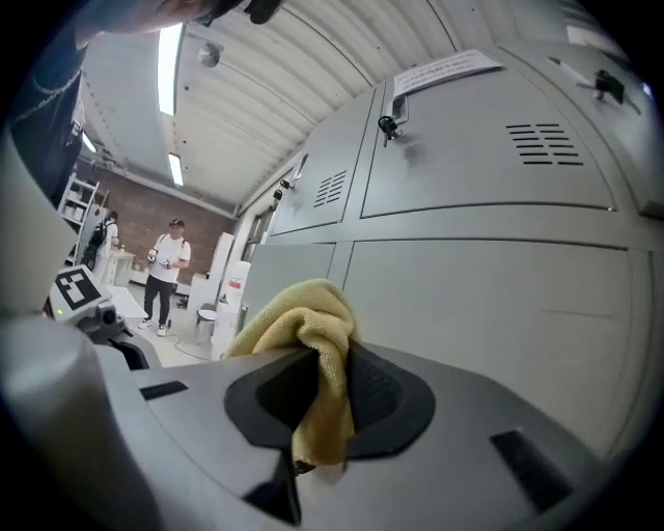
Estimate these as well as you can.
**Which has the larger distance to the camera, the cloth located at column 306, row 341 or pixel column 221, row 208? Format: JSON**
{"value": "pixel column 221, row 208"}

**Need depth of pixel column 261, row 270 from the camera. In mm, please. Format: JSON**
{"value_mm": 325}

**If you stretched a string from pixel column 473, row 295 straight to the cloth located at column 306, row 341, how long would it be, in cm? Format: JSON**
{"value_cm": 12.0}

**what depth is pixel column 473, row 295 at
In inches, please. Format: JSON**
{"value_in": 3.5}

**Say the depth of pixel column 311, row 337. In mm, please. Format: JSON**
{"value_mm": 92}

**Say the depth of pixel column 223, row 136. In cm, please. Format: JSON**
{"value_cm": 162.1}

